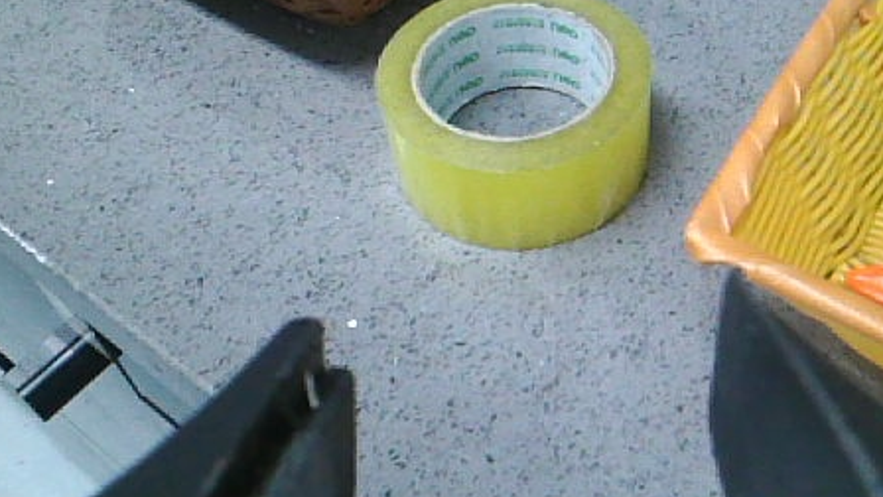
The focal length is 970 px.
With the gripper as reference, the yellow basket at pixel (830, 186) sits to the right.
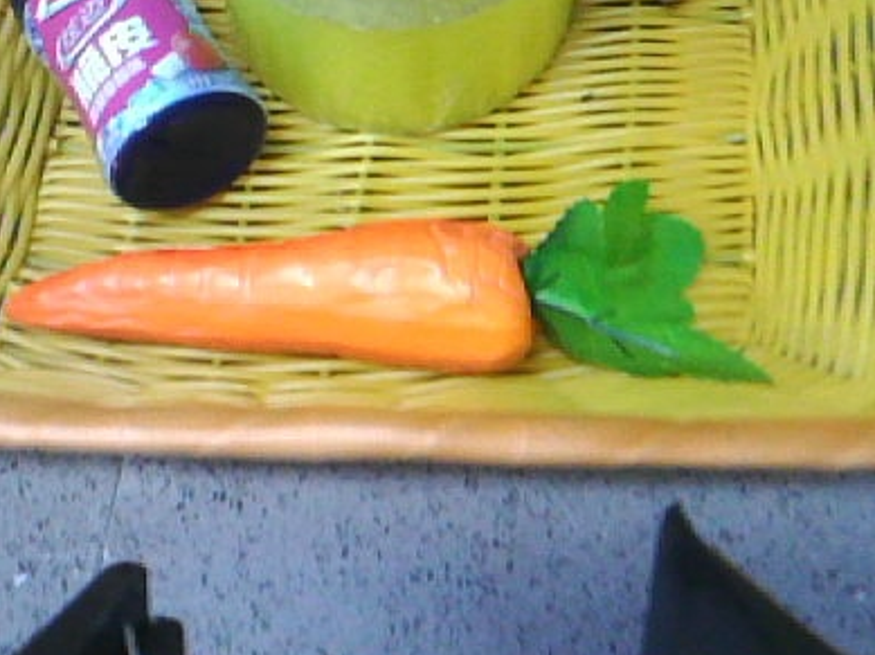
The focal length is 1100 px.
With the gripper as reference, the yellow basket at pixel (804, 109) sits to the right.
